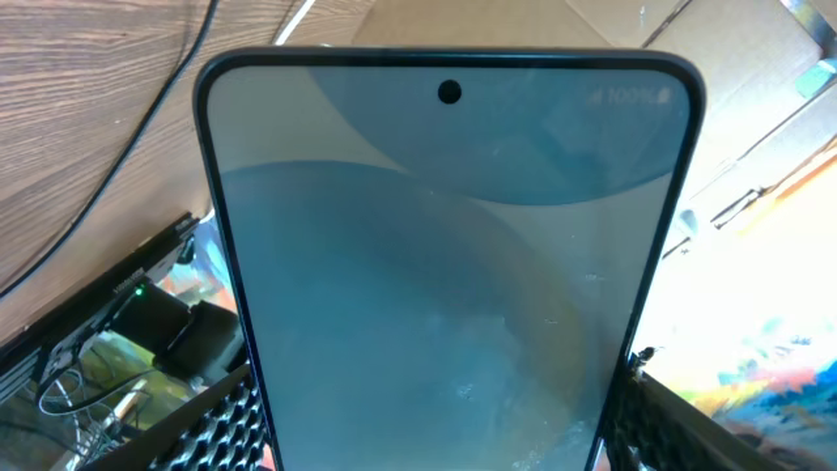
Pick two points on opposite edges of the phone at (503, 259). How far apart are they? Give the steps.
True span ~ 7.4 cm
Endpoints: (228, 259), (657, 259)
Span in pixels = 657 - 228 = 429 px
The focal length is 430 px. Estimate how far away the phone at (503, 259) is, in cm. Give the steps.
Depth = focal length * true span / span in pixels = 430 * 7.4 / 429 = 7.4 cm
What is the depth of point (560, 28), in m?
0.778
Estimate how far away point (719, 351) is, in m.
1.083
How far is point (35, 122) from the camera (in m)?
0.228
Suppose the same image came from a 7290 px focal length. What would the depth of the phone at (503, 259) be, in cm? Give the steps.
Depth = focal length * true span / span in pixels = 7290 * 7.4 / 429 = 125.7 cm
